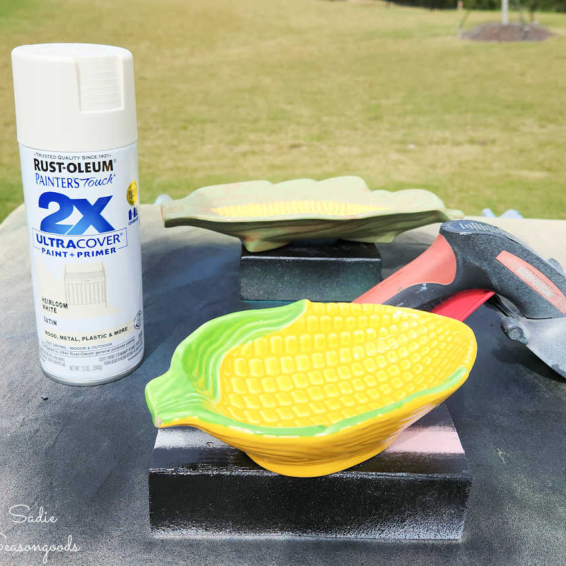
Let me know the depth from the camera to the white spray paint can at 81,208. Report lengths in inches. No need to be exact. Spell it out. twenty-four inches
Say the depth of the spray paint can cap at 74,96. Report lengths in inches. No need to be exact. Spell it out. twenty-three inches
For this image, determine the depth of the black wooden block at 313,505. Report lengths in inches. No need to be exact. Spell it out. twenty-two inches
